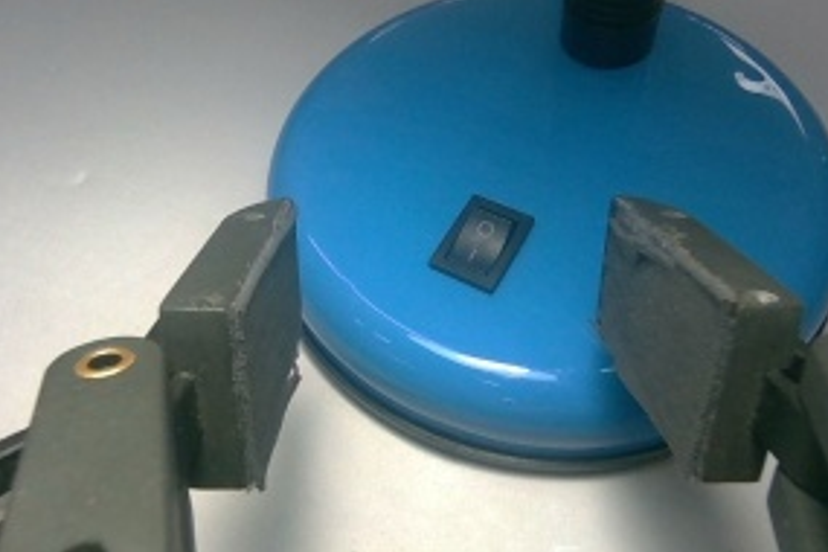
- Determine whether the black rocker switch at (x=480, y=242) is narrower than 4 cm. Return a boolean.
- True
